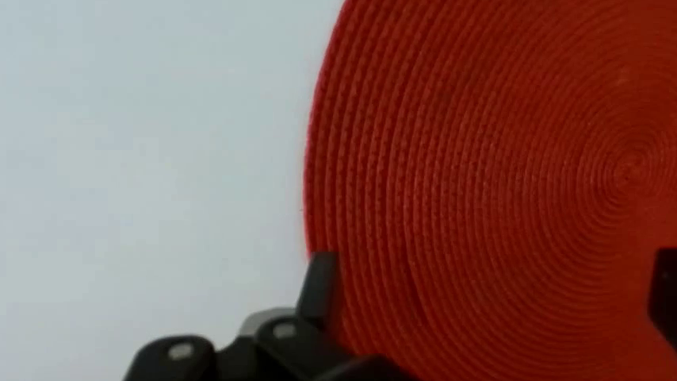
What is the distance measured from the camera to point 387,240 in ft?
0.847

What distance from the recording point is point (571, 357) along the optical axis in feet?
1.052

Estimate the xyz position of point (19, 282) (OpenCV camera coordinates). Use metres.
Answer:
(-0.112, 0.033, 0.216)

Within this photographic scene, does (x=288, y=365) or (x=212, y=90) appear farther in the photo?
(x=212, y=90)

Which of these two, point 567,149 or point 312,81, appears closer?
point 312,81

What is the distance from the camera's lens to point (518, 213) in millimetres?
281

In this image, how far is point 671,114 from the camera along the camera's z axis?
30.2 centimetres

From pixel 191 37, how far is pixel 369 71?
2.70 inches

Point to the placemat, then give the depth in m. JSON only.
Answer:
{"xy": [561, 138], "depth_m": 0.279}

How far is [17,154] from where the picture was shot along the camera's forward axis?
20.6cm

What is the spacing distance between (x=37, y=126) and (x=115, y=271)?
0.058m

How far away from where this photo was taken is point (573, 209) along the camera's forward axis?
294mm

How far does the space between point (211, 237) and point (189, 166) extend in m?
0.030

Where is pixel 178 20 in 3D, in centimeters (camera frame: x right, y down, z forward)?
(-5.6, -6.0, 21.2)

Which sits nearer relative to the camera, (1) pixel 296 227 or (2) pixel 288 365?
(2) pixel 288 365

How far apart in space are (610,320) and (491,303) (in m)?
0.090

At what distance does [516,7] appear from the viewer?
252 millimetres

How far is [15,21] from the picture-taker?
0.643 ft
